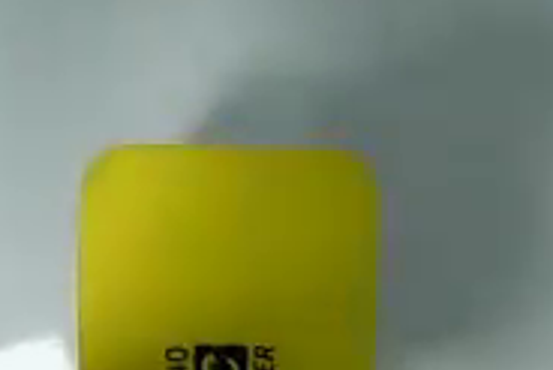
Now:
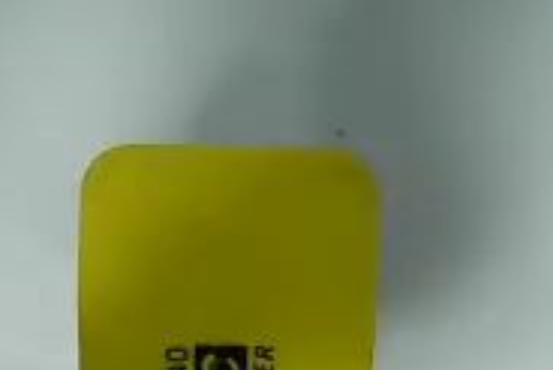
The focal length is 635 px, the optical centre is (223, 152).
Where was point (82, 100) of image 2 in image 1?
out of view
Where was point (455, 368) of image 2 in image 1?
out of view
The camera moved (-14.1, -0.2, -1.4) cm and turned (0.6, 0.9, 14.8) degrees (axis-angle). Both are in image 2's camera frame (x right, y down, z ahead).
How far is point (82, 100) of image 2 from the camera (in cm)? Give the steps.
Same point in image 1: out of view, so can't triangulate
Depth ≈ 18.1 cm
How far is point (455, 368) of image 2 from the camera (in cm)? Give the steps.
Same point in image 1: out of view, so can't triangulate
Depth ≈ 17.1 cm
